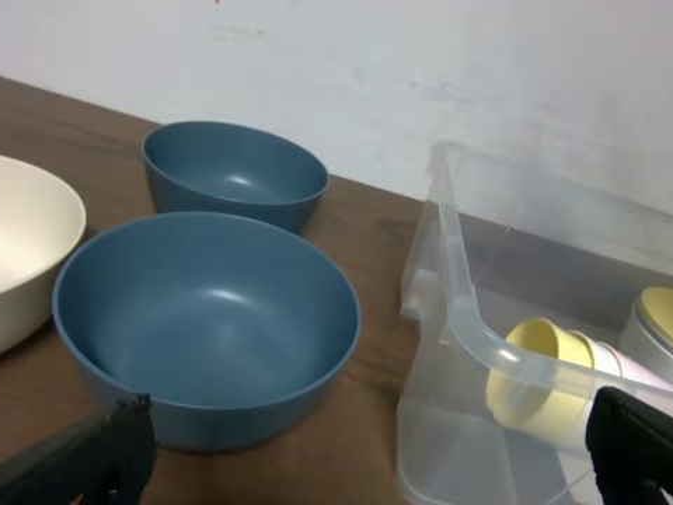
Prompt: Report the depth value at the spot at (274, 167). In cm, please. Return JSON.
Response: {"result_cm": 48.7}

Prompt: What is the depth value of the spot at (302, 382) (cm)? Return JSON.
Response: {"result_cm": 29.6}

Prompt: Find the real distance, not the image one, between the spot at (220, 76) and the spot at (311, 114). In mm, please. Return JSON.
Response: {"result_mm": 118}

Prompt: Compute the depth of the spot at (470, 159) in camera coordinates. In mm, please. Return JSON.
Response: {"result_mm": 375}

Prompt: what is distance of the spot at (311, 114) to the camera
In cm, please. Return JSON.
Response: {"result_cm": 57.1}

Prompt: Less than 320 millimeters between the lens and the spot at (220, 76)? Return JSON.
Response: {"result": false}

